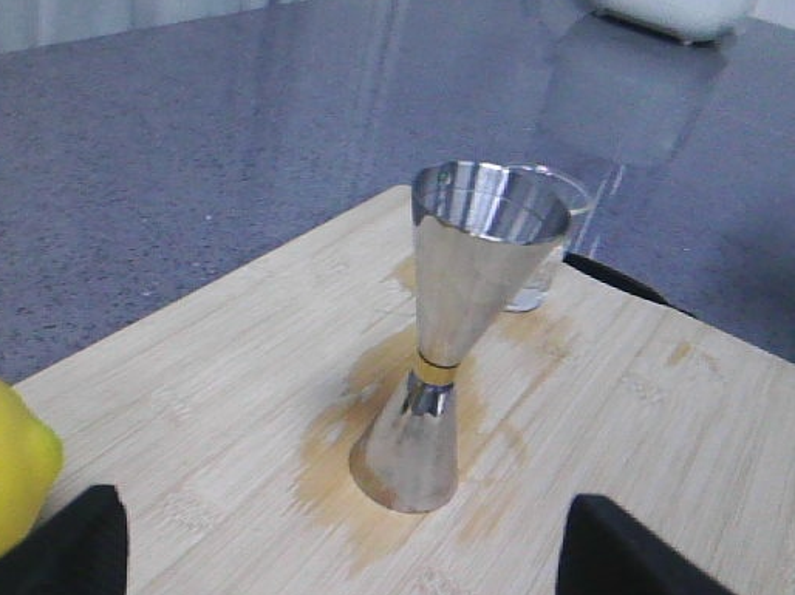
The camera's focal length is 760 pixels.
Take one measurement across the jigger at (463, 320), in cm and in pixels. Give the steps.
Real size ~ 12.2 cm
Edge pixels: (419, 512), (499, 166)
Size in the image = sqrt((499 - 419)**2 + (512 - 166)**2) = 355 px
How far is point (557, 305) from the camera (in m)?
0.395
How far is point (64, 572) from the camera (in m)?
0.090
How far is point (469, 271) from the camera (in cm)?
20.8
